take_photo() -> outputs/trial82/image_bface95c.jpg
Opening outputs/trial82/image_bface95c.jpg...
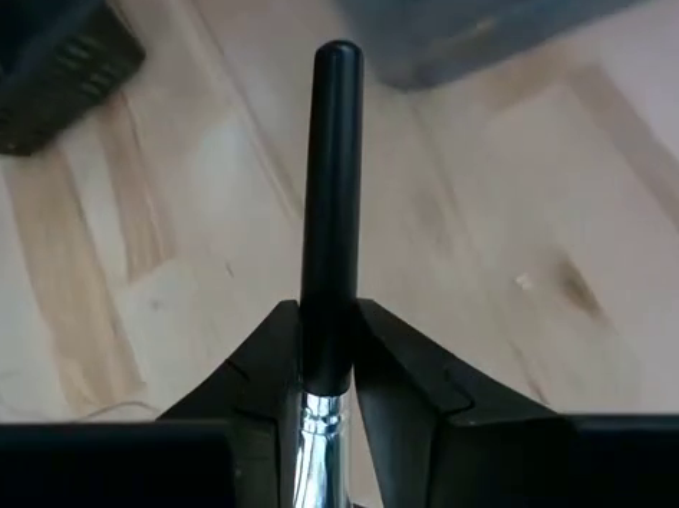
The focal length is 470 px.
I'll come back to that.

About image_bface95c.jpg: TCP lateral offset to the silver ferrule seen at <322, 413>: 0.4cm left
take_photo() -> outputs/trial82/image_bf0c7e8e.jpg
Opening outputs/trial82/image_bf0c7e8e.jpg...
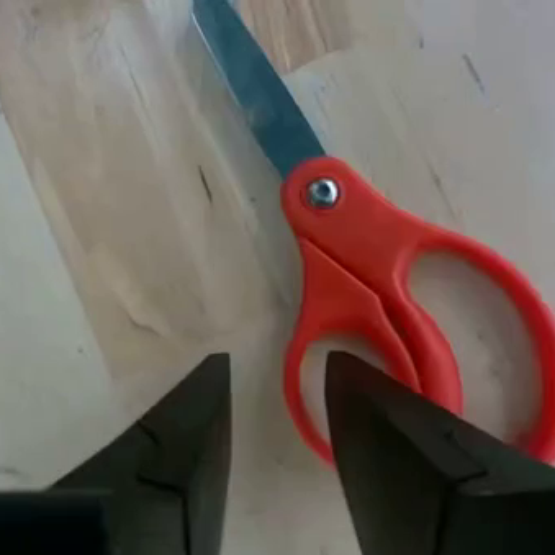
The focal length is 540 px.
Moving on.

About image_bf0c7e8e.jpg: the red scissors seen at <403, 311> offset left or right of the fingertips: 2.4cm right
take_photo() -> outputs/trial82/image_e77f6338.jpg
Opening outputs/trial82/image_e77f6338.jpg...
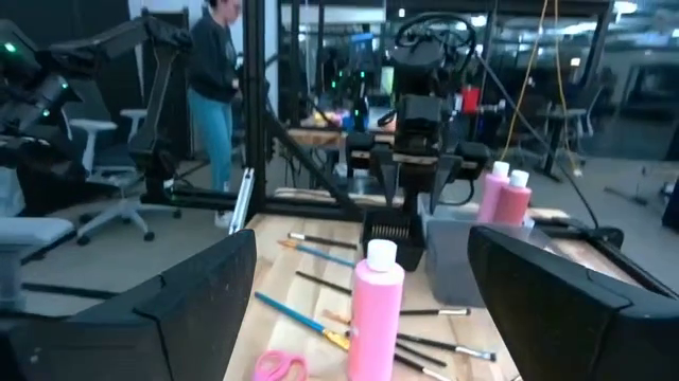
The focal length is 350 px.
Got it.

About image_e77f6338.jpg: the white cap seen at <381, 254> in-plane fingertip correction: 2.8cm right, 11.5cm down
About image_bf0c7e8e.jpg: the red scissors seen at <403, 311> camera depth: 11.2cm
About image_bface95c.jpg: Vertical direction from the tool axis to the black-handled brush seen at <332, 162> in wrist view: up
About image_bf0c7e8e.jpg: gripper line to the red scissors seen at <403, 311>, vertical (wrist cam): 1.3cm up
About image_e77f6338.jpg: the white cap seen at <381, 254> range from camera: 32.7cm
